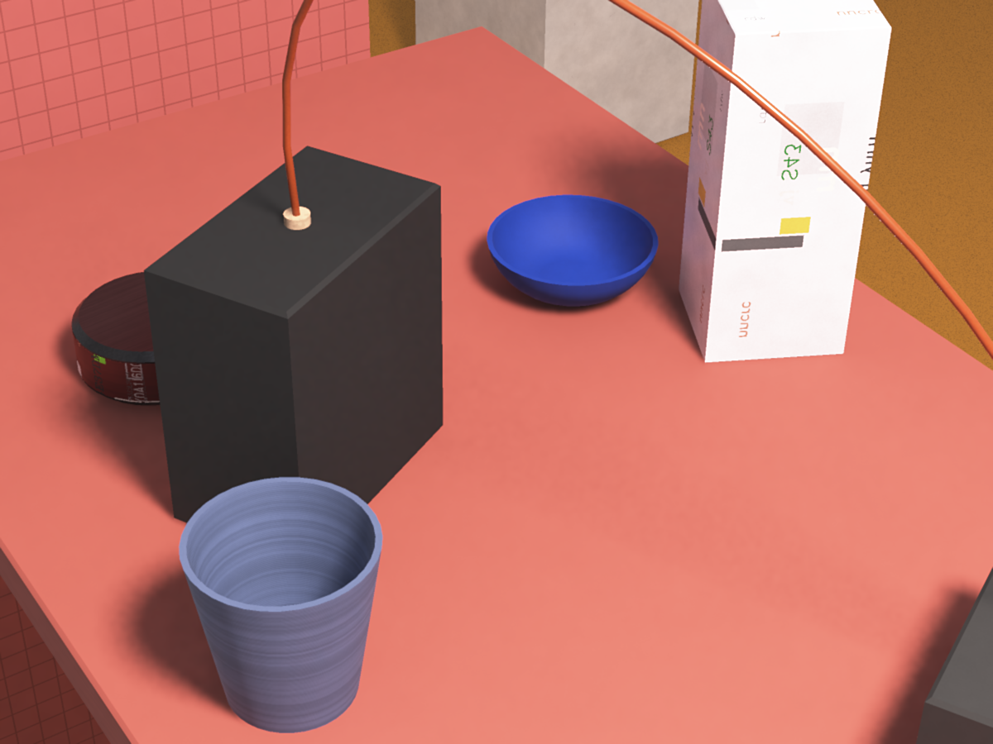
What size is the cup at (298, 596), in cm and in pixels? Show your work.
Physical span ≈ 10.6 cm
Endpoints: (259, 480), (338, 715)
Span in the image = sqrt((338 - 259)^2 + (715 - 480)^2) = 248 px
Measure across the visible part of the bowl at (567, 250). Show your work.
Physical span ≈ 9.5 cm
Endpoints: (490, 250), (656, 250)
Span in the image = 656 - 490 = 166 px
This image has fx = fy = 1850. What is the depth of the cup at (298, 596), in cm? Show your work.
Depth = focal length * physical span / span in the image = 1850 * 10.6 / 248 = 79.1 cm
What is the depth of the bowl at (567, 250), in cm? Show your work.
Depth = focal length * physical span / span in the image = 1850 * 9.5 / 166 = 105.9 cm
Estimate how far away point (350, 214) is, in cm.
85.0
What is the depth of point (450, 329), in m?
1.034
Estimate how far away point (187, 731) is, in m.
0.789
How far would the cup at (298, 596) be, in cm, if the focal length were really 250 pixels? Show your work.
Depth = focal length * physical span / span in the image = 250 * 10.6 / 248 = 10.7 cm
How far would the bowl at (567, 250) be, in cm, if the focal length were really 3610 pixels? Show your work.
Depth = focal length * physical span / span in the image = 3610 * 9.5 / 166 = 206.6 cm
